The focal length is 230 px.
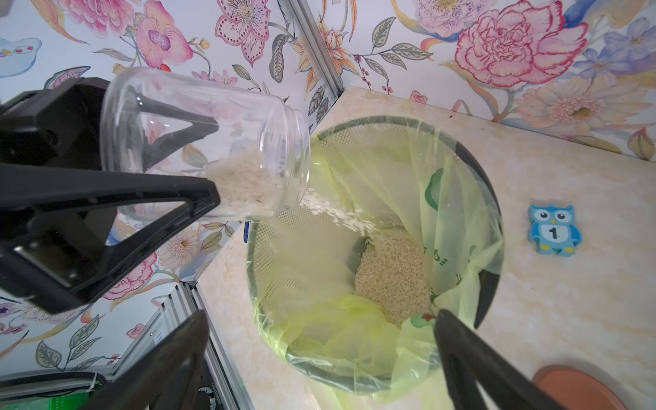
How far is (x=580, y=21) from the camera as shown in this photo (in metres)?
0.270

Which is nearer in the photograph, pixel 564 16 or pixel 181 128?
pixel 181 128

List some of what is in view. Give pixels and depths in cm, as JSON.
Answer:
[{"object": "lined bin", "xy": [469, 162], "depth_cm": 18.2}, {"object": "tilted jar", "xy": [198, 141], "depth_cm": 11.5}]

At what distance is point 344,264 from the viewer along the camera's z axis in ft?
1.228

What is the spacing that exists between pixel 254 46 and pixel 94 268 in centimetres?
57.2

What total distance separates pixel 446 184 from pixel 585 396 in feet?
0.982

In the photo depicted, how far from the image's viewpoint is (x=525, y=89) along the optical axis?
1.204 feet

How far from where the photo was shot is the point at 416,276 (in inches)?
14.74

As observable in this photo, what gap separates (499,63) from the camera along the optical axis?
1.191 feet

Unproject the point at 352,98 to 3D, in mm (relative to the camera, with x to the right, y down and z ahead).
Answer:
(94, -266, 668)

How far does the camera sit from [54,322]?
1.697ft

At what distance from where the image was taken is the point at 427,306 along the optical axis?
13.72 inches

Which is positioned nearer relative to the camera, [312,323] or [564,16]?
[312,323]

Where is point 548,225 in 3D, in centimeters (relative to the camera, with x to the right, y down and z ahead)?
(33.8, 4.0, 33.9)

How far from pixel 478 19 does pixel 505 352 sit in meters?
0.445

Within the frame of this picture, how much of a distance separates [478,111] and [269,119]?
1.618 ft

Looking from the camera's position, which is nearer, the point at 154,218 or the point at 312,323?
the point at 154,218

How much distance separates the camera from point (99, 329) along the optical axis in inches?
23.15
